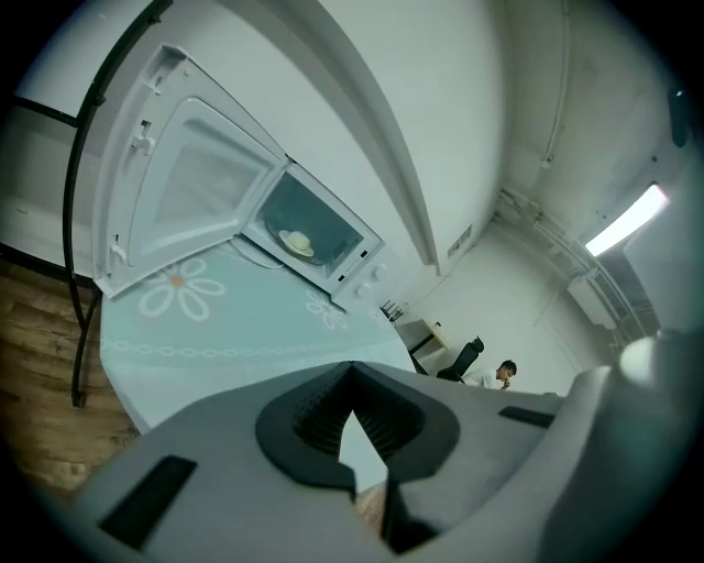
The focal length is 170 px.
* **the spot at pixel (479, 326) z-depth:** 237.4cm
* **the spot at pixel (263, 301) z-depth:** 31.9cm
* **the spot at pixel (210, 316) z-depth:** 20.4cm
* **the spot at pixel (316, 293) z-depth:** 52.1cm
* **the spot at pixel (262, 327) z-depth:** 26.9cm
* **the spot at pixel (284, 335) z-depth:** 29.3cm
